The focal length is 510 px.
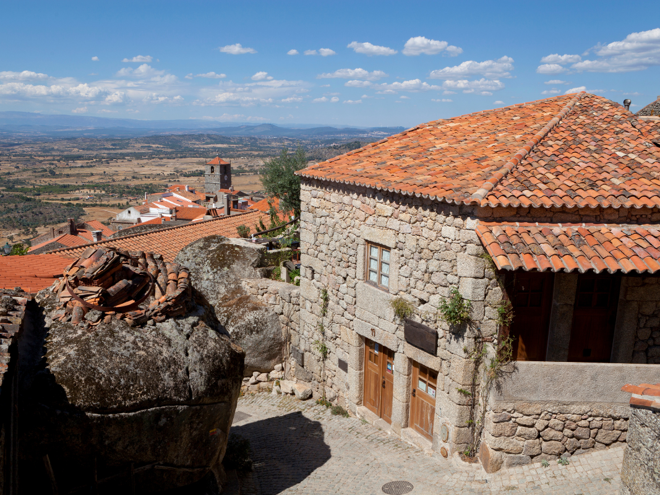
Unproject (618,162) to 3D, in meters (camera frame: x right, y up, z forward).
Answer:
(5.11, 1.51, 9.11)

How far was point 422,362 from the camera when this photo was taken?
9.61m

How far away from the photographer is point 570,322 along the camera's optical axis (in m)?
8.98

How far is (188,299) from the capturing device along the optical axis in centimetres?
787

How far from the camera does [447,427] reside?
9.19 metres

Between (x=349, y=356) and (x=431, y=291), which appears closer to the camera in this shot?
(x=431, y=291)

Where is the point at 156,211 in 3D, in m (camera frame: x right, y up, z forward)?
(-21.06, 4.40, 61.41)

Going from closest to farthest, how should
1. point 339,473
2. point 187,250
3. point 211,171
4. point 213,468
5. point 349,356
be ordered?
point 213,468 → point 339,473 → point 349,356 → point 187,250 → point 211,171

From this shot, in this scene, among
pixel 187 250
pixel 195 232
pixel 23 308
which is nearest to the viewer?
pixel 23 308

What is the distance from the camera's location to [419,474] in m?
9.08

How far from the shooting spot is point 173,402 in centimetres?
671

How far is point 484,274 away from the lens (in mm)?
8288

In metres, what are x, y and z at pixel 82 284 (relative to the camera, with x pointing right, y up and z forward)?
(-3.50, -0.52, 7.13)

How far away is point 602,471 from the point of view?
8102 mm

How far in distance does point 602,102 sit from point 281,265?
9.57 metres

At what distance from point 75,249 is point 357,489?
1728cm

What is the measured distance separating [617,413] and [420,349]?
3318 mm

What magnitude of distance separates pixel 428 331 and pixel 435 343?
233mm

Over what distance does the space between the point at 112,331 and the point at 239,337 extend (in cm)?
731

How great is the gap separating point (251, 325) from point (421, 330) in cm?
598

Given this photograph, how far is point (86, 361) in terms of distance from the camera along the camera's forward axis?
627 centimetres

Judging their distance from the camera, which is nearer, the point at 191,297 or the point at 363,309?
the point at 191,297
